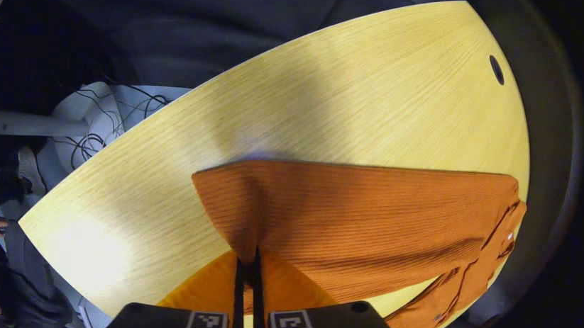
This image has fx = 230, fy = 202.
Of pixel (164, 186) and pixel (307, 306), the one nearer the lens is pixel (307, 306).
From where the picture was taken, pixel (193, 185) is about 131 millimetres away.
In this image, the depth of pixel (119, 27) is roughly 399 millimetres.
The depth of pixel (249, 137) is 136 millimetres.
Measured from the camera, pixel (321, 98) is 145 millimetres away.
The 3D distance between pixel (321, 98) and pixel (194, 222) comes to 126 millimetres.
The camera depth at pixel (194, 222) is 135 millimetres.
